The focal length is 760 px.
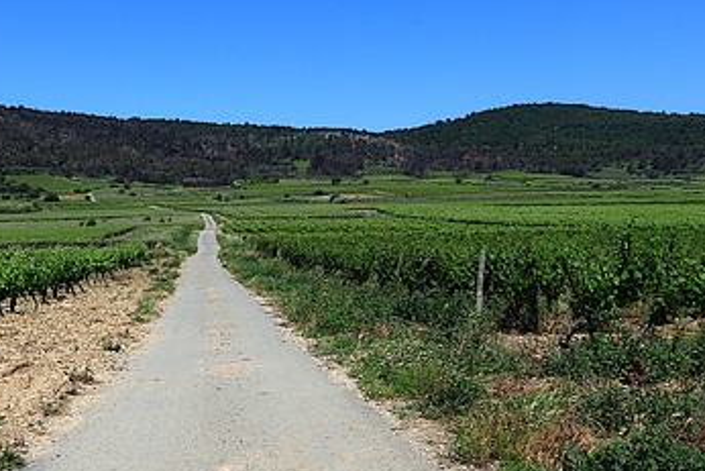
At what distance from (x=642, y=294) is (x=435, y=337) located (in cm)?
501

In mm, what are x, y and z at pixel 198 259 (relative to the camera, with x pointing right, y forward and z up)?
(-12544, 60748, -2008)

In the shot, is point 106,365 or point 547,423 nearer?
point 547,423

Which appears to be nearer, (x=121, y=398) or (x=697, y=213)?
(x=121, y=398)

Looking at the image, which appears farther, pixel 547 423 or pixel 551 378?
pixel 551 378

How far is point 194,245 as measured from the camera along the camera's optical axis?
251ft

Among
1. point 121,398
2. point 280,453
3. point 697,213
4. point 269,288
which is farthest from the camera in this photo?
point 697,213

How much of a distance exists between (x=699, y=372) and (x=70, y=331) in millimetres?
15881

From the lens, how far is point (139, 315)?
24900mm

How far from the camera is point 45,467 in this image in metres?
8.38

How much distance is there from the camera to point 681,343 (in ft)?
44.4

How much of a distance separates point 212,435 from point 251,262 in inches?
1696

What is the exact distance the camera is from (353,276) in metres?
34.0

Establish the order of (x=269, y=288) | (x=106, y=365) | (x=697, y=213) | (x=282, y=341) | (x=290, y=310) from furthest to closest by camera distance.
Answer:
(x=697, y=213) > (x=269, y=288) > (x=290, y=310) > (x=282, y=341) > (x=106, y=365)

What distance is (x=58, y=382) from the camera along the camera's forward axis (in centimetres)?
1316

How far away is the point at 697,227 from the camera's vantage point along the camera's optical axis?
4466cm

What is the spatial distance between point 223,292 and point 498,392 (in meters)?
24.0

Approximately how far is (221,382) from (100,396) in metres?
2.22

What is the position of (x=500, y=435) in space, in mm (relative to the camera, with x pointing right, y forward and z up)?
(1673, 9084, -2313)

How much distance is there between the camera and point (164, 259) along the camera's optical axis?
5922cm

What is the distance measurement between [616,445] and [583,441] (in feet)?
4.77

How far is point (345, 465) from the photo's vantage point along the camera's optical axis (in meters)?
8.67

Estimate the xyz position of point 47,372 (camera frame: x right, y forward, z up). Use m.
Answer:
(-5.94, 14.27, -2.67)
